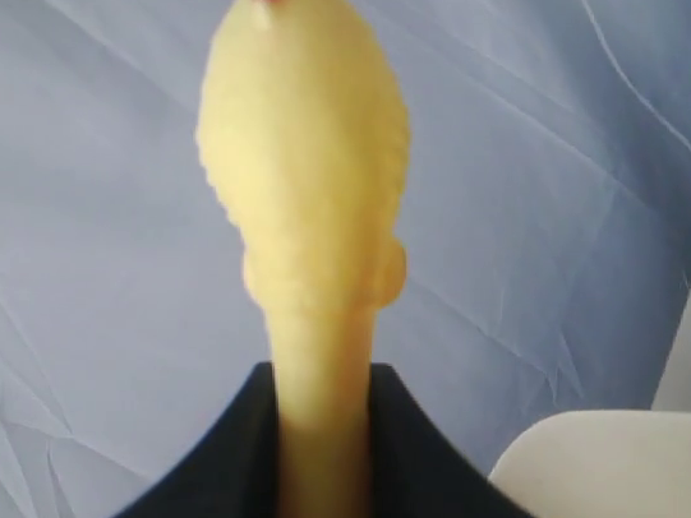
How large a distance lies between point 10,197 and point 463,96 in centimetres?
41.1

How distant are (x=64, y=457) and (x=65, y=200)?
183 millimetres

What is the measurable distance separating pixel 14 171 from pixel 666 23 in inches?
28.25

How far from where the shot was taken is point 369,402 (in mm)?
102

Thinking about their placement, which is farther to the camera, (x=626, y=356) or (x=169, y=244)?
(x=626, y=356)

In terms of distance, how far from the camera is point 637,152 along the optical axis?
2.342 ft

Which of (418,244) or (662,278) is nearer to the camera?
(418,244)

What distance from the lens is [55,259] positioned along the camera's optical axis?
0.45 metres

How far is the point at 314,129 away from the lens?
3.58 inches

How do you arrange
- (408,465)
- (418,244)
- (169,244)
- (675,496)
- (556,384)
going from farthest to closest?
(556,384), (418,244), (169,244), (675,496), (408,465)

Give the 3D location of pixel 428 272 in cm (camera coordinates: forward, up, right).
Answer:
(58.1, -1.2, 7.6)

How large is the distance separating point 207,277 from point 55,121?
0.16 meters

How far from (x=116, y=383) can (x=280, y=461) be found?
40.2cm

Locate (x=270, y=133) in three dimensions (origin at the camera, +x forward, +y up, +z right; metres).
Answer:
(0.091, 0.018, -0.011)

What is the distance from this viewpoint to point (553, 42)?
679mm

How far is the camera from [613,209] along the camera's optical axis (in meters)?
0.69

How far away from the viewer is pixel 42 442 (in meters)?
0.44

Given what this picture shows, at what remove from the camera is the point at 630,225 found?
27.34 inches

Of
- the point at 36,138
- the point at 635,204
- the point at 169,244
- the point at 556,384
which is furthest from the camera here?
the point at 635,204

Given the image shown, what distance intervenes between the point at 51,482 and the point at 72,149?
23.7cm

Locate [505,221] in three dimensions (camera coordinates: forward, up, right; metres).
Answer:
(0.623, 0.037, 0.156)

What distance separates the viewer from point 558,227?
0.65 metres

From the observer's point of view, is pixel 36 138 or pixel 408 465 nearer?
pixel 408 465
